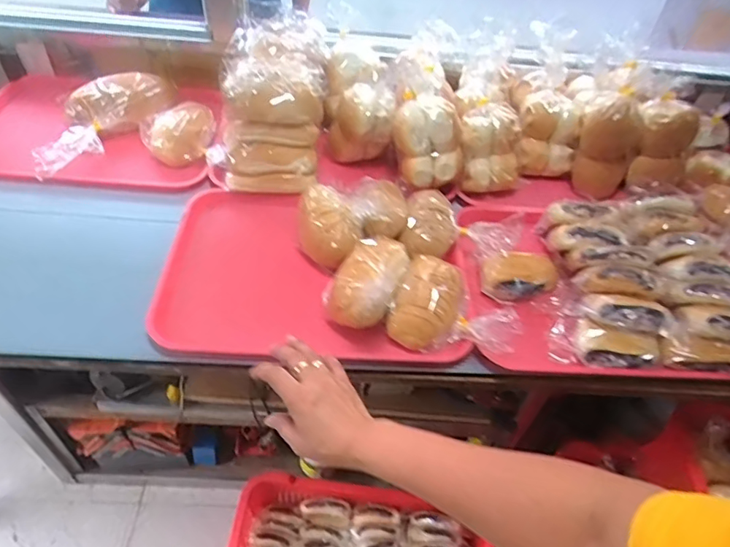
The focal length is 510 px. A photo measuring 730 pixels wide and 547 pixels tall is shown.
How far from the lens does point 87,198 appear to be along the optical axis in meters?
0.769

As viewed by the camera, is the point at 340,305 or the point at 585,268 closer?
the point at 340,305

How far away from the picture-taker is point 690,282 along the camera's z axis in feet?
2.258

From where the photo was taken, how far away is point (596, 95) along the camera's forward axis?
86.9cm

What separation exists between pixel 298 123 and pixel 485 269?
0.350 meters

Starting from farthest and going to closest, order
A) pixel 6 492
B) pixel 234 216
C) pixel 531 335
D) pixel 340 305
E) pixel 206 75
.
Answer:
pixel 6 492, pixel 206 75, pixel 234 216, pixel 531 335, pixel 340 305

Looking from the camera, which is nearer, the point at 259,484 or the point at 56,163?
the point at 56,163

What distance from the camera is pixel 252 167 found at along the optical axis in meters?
0.779

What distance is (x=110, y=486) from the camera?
119.0 centimetres

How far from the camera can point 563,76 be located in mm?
860

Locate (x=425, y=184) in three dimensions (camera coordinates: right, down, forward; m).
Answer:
(0.099, -0.144, 0.824)

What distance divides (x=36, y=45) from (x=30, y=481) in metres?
0.963

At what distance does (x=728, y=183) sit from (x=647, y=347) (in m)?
0.391

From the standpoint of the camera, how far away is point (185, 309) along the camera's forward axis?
0.646m

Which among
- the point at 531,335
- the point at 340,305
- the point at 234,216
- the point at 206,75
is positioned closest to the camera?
the point at 340,305

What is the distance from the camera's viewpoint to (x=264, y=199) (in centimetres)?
80.1

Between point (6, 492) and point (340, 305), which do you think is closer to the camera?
point (340, 305)

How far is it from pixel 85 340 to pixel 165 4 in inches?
46.58

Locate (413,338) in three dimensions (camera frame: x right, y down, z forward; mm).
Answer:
(60, 81, 630)

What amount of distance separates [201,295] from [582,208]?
1.804ft

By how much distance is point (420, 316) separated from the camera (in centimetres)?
63.4

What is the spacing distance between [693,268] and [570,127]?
317 millimetres

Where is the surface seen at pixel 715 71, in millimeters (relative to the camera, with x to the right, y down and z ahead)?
(711, -411, 1028)
